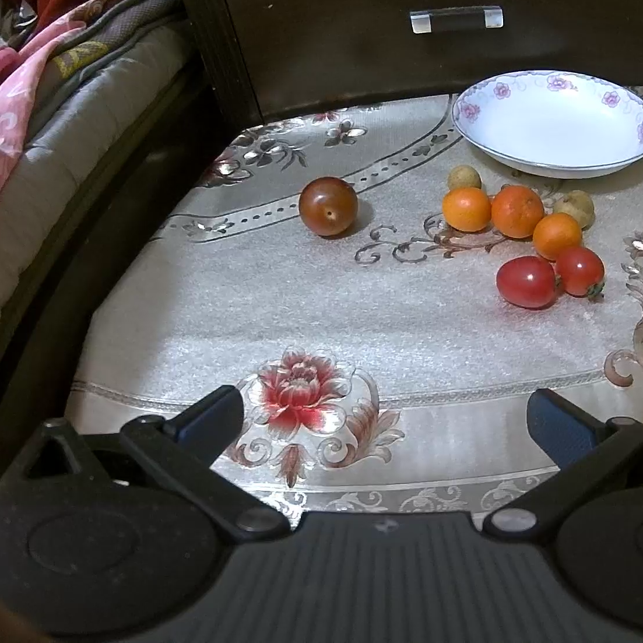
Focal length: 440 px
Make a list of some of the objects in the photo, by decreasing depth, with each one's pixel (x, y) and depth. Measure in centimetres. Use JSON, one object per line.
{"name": "small yellow-brown fruit", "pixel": [463, 176], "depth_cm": 30.4}
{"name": "dark brown tomato", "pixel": [328, 206], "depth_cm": 28.9}
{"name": "small orange fruit", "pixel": [468, 209], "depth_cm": 28.0}
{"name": "small yellow-brown fruit", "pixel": [578, 204], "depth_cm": 26.5}
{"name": "small orange fruit", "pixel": [516, 210], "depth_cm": 26.4}
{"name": "small orange fruit", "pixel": [556, 232], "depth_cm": 24.8}
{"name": "red cherry tomato", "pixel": [530, 281], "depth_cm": 23.1}
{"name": "red cherry tomato", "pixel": [581, 272], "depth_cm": 22.9}

